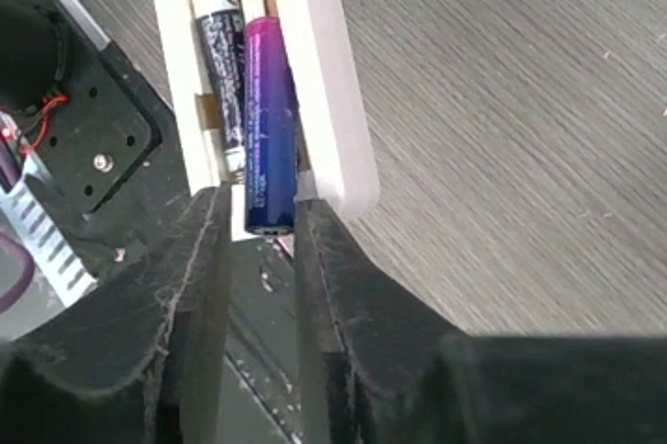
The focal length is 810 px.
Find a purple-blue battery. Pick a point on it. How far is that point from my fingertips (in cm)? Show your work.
Where the fingertips would meet: pixel (258, 211), depth ≈ 14.9 cm
Purple-blue battery: pixel (268, 75), depth ≈ 15.8 cm
Ahead = object depth - fingertip depth = 15.8 - 14.9 = 0.9 cm
Right of the fingertips ≈ 0.2 cm
Down from the fingertips ≈ -2.6 cm
Total distance = sqrt(ahead^2 + right^2 + down^2) = sqrt(0.9^2 + 0.2^2 + (-2.6)^2) = 2.8 cm
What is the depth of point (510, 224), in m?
0.36
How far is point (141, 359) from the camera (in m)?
0.07
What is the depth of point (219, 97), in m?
0.17
